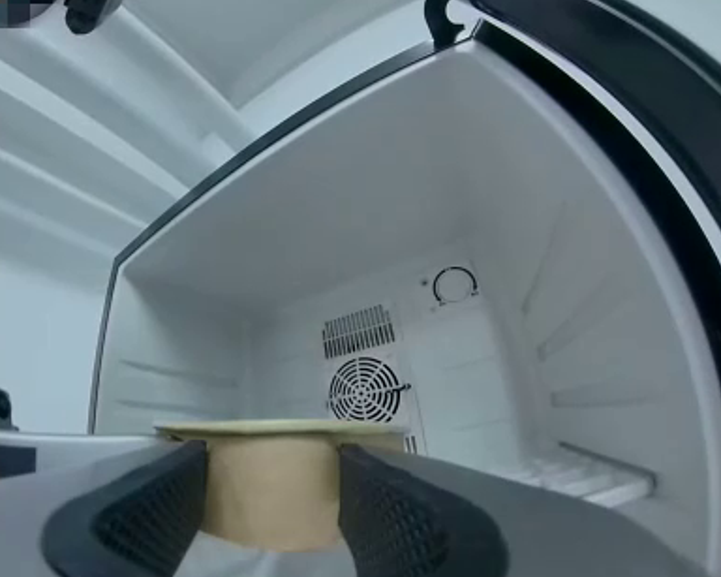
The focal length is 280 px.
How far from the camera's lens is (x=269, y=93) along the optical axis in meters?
1.089

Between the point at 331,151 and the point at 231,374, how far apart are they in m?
0.305

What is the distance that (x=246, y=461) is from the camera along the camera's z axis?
8.1 centimetres

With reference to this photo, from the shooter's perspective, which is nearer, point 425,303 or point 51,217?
point 425,303

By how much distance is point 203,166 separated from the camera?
81.9 centimetres

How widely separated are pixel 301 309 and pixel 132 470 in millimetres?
335

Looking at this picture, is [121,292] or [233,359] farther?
[233,359]

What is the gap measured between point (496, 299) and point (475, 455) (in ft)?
0.503

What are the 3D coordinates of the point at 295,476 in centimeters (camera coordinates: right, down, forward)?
(-1.9, 6.5, 8.4)

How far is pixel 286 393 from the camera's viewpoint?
343 mm

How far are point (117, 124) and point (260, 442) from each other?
0.985 meters

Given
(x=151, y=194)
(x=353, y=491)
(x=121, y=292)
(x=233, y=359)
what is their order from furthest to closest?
(x=151, y=194) → (x=233, y=359) → (x=121, y=292) → (x=353, y=491)

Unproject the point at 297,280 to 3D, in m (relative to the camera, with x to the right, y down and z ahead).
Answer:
(-0.076, -0.010, 0.340)

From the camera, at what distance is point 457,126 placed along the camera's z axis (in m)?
0.199

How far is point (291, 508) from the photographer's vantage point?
0.262 ft

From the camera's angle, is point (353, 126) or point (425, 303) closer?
point (353, 126)

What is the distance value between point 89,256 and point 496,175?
1.010m

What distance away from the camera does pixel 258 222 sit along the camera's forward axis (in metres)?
0.241

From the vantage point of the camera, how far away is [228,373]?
341 millimetres

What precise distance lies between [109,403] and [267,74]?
1.586 m

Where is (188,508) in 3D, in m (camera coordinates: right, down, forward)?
(-0.051, 0.072, 0.065)

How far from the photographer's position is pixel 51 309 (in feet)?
1.525

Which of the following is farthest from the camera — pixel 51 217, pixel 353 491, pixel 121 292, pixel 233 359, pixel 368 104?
pixel 51 217
